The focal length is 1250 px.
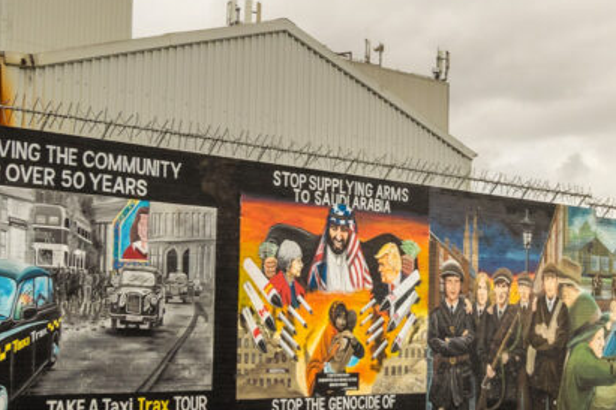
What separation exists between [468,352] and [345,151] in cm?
646

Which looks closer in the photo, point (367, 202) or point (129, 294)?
point (129, 294)

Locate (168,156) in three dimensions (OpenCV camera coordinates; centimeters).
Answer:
(-210, -74, 1894)

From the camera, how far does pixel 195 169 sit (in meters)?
19.3

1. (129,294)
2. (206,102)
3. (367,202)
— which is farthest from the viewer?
(206,102)

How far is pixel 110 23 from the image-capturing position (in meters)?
27.0

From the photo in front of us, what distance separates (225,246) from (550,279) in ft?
26.5

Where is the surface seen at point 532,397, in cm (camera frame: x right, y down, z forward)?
(434, 371, 2434)

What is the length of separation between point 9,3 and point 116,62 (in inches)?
122

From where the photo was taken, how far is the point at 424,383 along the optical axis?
2246cm

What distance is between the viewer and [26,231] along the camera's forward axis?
56.5 ft

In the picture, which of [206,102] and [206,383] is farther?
[206,102]

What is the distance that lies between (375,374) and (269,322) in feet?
8.47

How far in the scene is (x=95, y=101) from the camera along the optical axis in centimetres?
2342

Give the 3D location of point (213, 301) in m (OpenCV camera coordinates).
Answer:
(-1.45, 1.48, 19.36)

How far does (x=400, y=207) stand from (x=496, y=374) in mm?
3957

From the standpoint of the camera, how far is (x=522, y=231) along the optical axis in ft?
79.7

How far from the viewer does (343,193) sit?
70.0 feet

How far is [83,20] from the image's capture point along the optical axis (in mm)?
26447

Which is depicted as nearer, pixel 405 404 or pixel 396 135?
pixel 405 404

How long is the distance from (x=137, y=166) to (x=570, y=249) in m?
10.4

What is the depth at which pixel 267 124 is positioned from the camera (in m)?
26.7

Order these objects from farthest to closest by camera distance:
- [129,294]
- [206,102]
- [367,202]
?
[206,102]
[367,202]
[129,294]
